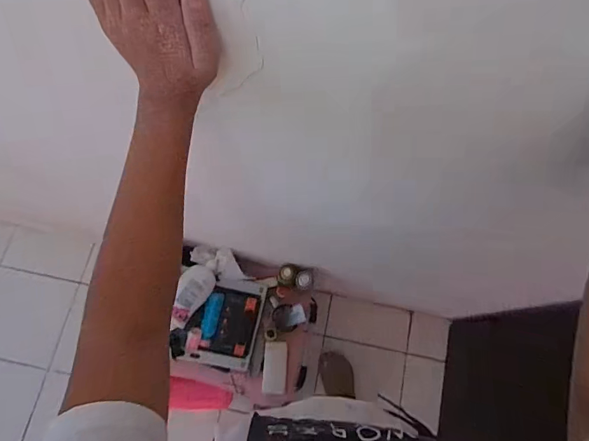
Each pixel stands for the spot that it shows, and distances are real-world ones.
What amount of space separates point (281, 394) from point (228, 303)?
340 mm

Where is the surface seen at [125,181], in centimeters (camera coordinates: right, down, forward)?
(-15.2, -3.5, 37.2)

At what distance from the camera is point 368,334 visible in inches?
61.52

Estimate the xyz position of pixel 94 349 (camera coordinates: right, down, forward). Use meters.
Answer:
(-0.163, 0.105, 0.337)

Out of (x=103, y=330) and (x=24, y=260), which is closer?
(x=103, y=330)

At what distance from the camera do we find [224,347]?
3.923 feet

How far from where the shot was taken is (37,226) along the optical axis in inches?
64.92

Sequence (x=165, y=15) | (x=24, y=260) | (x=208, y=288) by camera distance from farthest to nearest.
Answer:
(x=24, y=260), (x=208, y=288), (x=165, y=15)

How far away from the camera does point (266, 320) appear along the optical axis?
124.2 cm

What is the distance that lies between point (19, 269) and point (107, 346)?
64.19 inches

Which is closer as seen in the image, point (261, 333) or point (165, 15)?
point (165, 15)

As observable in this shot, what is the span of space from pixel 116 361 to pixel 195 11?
0.927 ft

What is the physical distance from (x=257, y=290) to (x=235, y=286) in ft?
0.257

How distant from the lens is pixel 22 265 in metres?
1.665

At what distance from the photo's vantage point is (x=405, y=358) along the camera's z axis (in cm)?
156.4

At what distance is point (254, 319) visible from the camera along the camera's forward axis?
4.014ft

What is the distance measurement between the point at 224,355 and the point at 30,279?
1.040 m

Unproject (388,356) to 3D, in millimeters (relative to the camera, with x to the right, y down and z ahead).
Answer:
(358, 514, 1563)

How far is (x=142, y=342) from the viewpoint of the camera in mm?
356

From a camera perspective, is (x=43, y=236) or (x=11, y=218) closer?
(x=11, y=218)

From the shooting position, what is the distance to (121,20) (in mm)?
309

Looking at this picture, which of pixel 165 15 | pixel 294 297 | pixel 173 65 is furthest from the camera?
pixel 294 297

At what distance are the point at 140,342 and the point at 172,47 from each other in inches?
9.64
